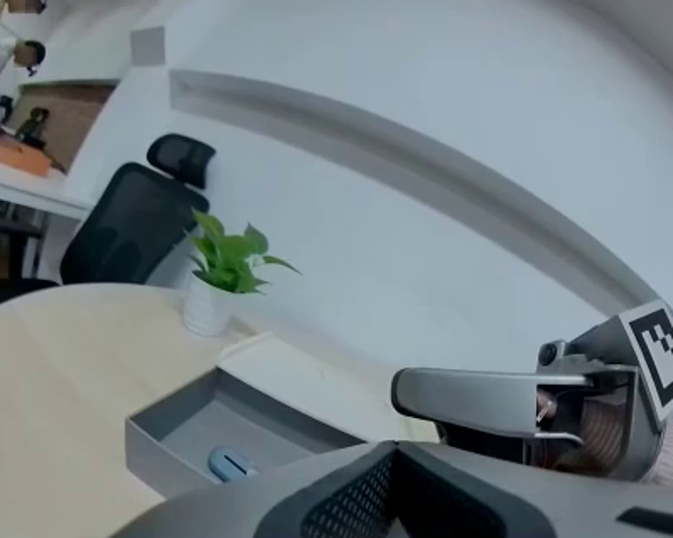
1. In three-dimensional space, how far apart are the surface at (194, 274) and the surface at (179, 267)?
[A] 37.4 centimeters
[B] 74.5 centimeters
[C] 148.7 centimeters
B
2. From the viewpoint of this shot, is the surface at (179, 267) under 240 centimeters away?
[A] Yes
[B] No
A
3. From where this photo was taken, how far away is the surface at (464, 90)?
[A] 76.8 centimeters
[B] 139.9 centimeters
A
4. In terms of distance from the camera, does the surface at (301, 149) exceed the surface at (510, 129)?
[A] Yes
[B] No
A
5. Where along the depth axis is the surface at (194, 274), counting from the camera?
[A] 28.1 centimeters
[B] 46.6 centimeters
B
6. Is the camera more than 53 centimeters away from the surface at (363, 336)?
[A] Yes
[B] No
A
